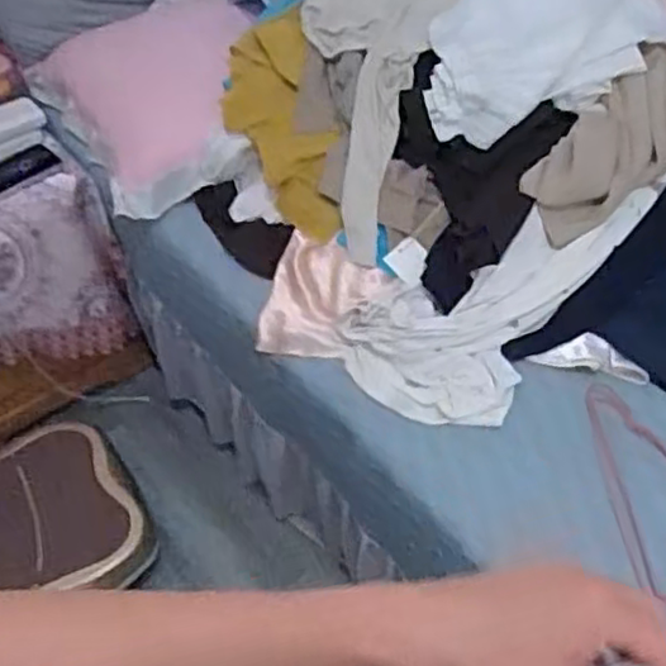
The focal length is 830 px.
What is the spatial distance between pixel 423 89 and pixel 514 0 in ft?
0.579

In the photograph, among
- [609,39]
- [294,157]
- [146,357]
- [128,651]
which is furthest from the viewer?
[146,357]

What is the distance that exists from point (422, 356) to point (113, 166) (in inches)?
24.94

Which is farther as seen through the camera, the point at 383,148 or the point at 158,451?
the point at 158,451

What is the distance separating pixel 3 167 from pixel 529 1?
855 mm

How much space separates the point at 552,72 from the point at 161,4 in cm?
79.4

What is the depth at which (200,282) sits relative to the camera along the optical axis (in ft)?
4.524

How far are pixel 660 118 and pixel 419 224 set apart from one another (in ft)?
1.199

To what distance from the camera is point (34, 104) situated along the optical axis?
1425mm

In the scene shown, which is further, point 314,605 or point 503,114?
point 503,114

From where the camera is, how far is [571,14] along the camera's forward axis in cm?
114.3

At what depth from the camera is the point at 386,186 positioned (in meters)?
1.195

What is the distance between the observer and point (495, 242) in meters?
1.122

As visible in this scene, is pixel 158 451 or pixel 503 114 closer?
pixel 503 114

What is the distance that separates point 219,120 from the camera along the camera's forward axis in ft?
4.403

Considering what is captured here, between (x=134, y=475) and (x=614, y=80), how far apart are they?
3.724 ft

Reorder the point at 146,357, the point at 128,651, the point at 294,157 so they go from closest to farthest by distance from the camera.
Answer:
the point at 128,651
the point at 294,157
the point at 146,357

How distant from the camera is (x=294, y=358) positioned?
1167 mm

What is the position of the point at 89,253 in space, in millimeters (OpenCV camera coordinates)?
(-391, -130, 1463)

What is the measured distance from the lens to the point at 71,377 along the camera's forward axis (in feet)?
5.390

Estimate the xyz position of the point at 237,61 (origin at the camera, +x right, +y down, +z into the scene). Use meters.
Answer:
(-0.141, -0.427, 1.362)

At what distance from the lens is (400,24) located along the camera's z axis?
1.255 m

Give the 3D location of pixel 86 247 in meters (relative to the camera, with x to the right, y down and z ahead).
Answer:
(-0.393, -0.140, 1.457)
